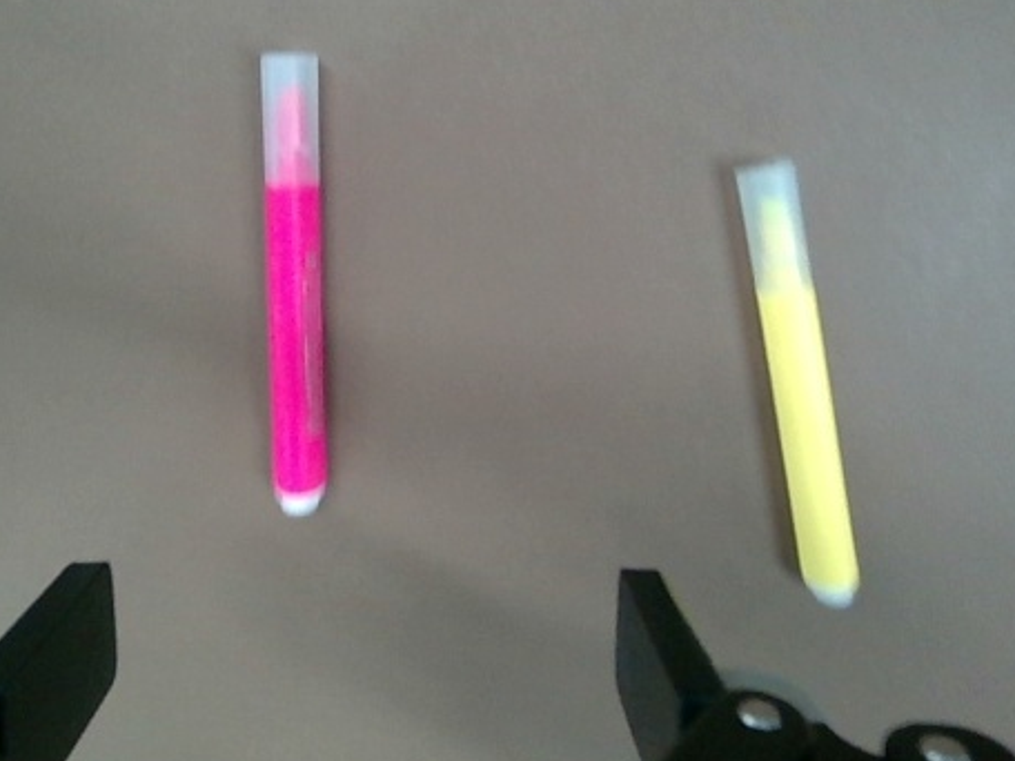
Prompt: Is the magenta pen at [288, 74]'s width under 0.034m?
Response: yes

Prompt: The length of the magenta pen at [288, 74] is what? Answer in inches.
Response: 5.3in

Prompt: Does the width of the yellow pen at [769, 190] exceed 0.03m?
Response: no

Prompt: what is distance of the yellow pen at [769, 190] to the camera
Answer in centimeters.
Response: 23.5cm

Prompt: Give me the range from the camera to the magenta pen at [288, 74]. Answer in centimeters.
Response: 23.7cm

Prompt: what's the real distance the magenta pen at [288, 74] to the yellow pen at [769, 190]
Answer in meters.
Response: 0.135m

